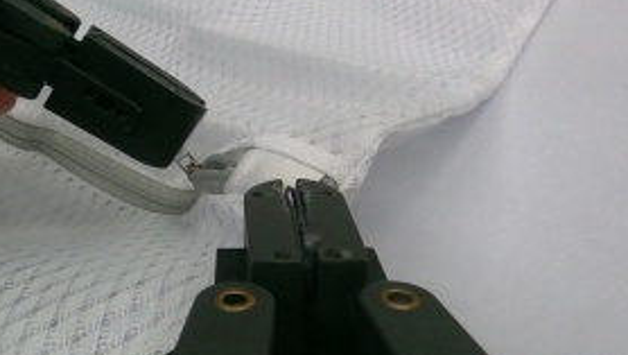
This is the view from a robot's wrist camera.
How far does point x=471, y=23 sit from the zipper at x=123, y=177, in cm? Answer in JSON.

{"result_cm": 21.0}

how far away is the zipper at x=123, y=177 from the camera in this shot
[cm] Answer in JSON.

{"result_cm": 18.7}

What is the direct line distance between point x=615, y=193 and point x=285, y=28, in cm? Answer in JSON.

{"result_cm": 17.6}

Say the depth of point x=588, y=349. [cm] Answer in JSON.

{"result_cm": 15.9}

